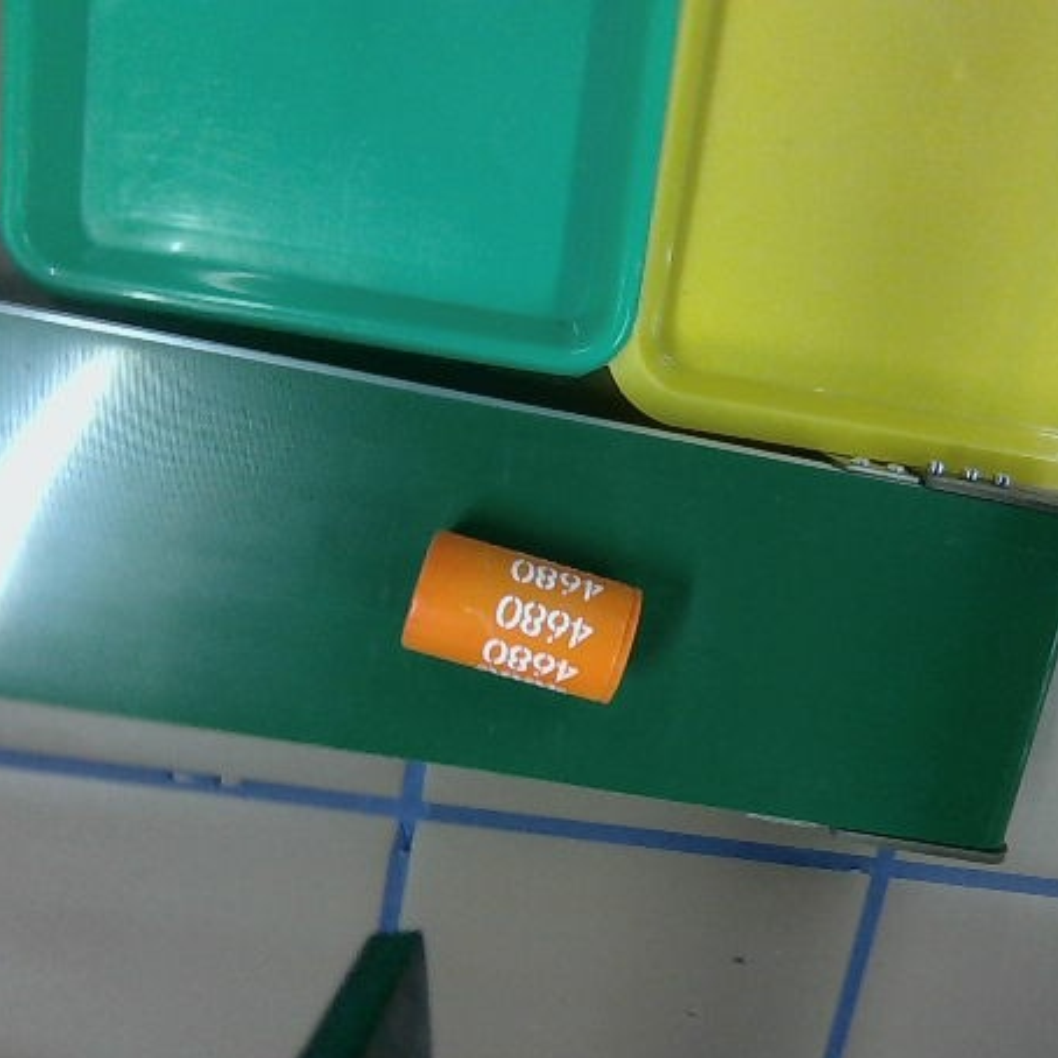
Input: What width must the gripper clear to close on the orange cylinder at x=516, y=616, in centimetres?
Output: 4.7
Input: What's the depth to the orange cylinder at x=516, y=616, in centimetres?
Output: 40.1
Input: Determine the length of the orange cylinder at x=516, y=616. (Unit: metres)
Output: 0.082
